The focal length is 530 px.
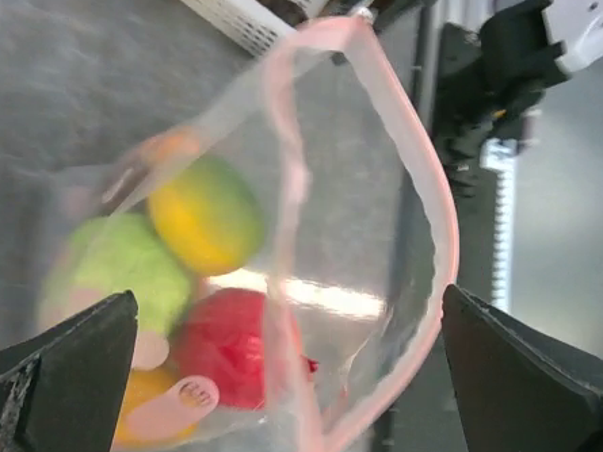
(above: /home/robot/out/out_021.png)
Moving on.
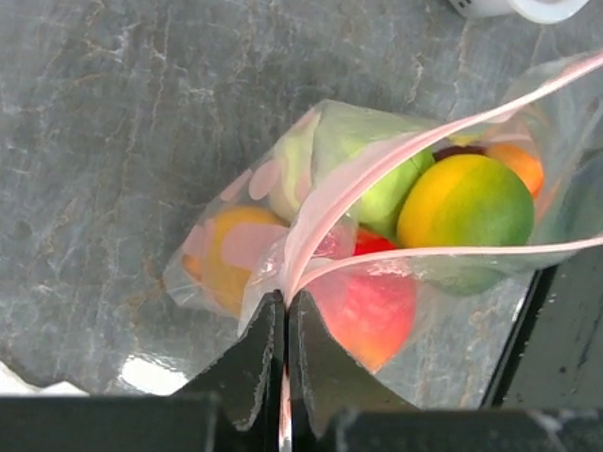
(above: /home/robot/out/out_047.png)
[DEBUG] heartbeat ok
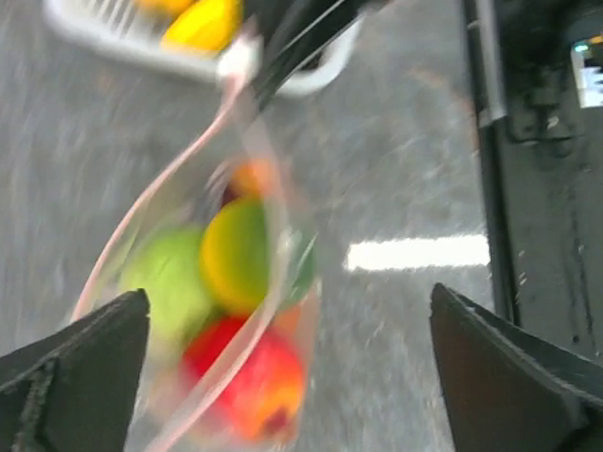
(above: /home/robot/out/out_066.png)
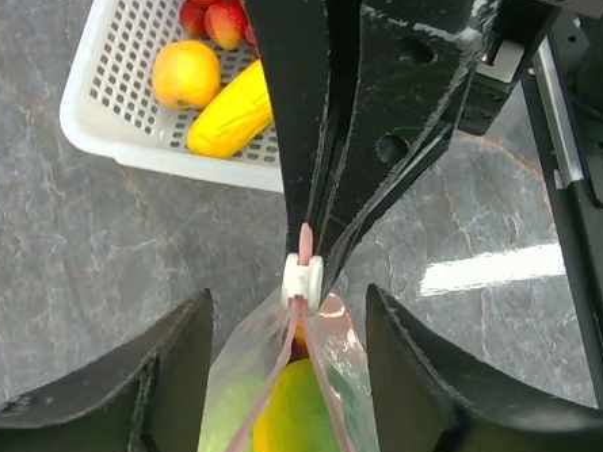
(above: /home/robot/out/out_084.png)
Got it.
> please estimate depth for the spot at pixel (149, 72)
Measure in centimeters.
Roughly 49.0cm.
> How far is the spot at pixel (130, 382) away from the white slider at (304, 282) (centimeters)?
Roughly 7.5cm.
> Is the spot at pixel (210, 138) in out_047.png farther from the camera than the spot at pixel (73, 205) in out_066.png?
No.
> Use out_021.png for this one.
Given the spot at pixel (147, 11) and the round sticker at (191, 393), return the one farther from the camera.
The spot at pixel (147, 11).
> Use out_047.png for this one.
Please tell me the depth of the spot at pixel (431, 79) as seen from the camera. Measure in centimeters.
Roughly 46.5cm.
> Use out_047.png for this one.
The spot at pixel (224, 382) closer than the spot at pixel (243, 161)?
Yes.
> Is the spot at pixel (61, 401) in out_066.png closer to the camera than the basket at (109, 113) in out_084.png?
Yes.
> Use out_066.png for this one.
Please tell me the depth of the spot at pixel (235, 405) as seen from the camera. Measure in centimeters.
Roughly 29.3cm.
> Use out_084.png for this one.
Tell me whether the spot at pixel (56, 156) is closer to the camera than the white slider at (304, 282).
No.
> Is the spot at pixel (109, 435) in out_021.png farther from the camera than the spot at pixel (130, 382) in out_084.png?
Yes.
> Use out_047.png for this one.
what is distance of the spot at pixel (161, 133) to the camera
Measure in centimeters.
Roughly 40.6cm.
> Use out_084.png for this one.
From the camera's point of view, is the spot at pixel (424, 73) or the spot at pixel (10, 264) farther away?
The spot at pixel (10, 264).
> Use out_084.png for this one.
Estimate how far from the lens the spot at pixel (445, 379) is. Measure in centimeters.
Roughly 8.8cm.
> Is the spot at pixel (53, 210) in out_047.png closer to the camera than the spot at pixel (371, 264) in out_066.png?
Yes.
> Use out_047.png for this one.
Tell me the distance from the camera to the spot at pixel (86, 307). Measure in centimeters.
Roughly 38.8cm.
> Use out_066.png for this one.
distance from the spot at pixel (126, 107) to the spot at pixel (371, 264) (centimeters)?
Roughly 29.1cm.
